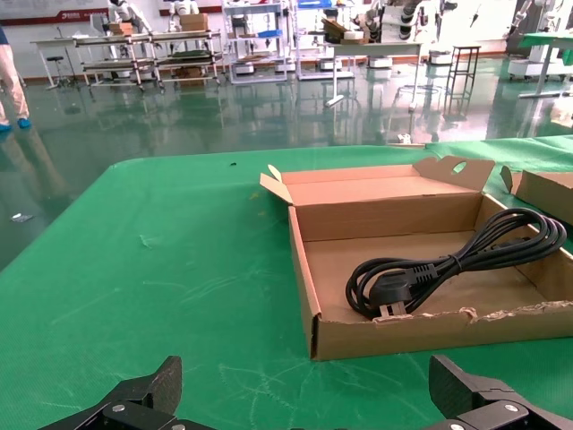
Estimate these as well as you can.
<question>Along the optical axis, what's the offset from the shallow box at <385, 336> to the spot at pixel <254, 176>, in cm? Answer in a sentence.</question>
<answer>The spot at pixel <254, 176> sits 37.4 centimeters further back.</answer>
<question>How far is the spot at pixel <14, 124> from where the picture was taken, in cm? Tell me briefly.</question>
<answer>Looks like 380.3 centimeters.</answer>
<question>Check: the spot at pixel <510, 177> nearer than 90 centimeters to camera?</question>
<answer>yes</answer>
